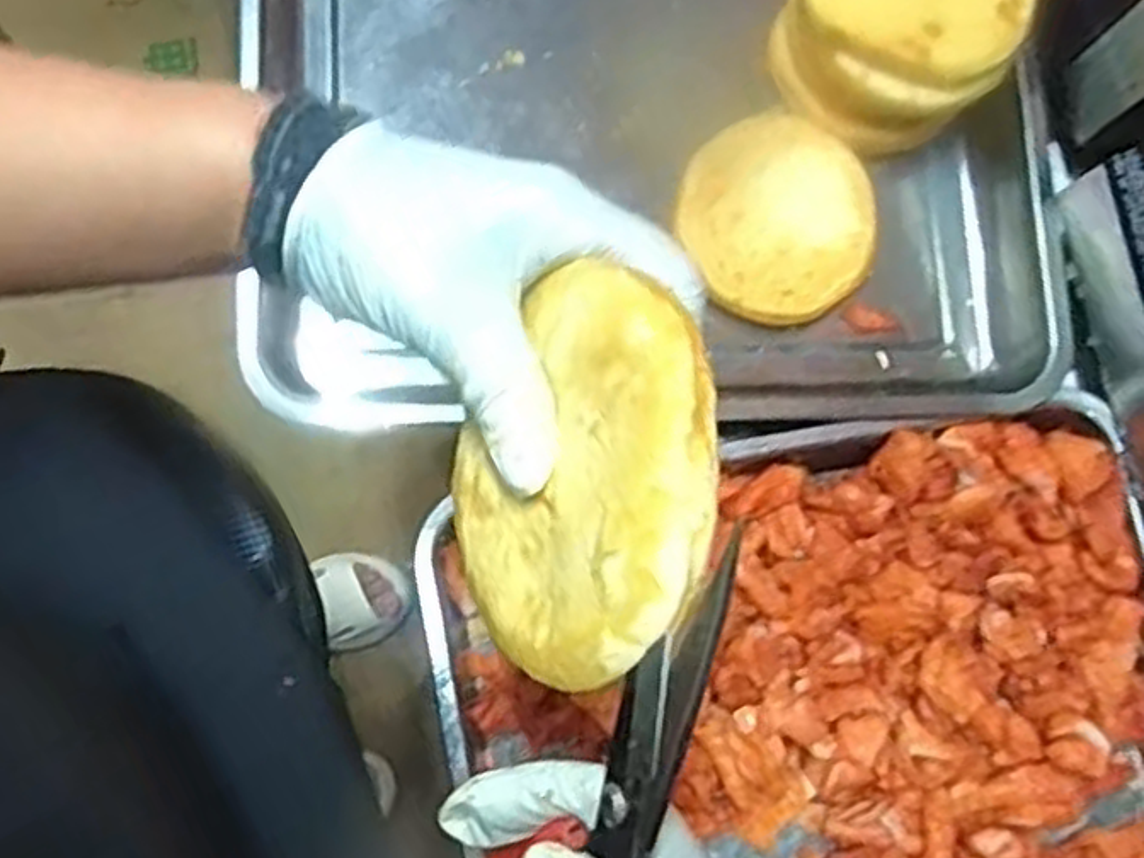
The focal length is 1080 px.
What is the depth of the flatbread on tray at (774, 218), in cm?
60.0
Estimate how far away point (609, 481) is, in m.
0.283
